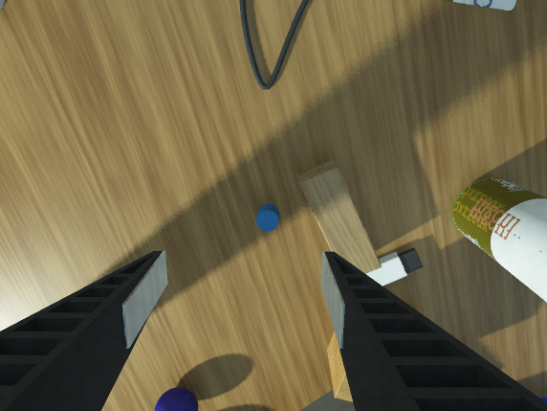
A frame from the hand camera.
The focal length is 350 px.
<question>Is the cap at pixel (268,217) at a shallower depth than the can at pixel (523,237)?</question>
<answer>no</answer>
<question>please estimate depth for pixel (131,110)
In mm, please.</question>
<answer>~282 millimeters</answer>
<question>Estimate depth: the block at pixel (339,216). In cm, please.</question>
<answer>~27.2 centimeters</answer>
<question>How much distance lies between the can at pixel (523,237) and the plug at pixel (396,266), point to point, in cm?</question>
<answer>~10.7 centimeters</answer>
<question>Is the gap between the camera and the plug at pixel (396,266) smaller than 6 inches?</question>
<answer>no</answer>
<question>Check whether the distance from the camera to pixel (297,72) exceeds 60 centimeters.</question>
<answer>no</answer>
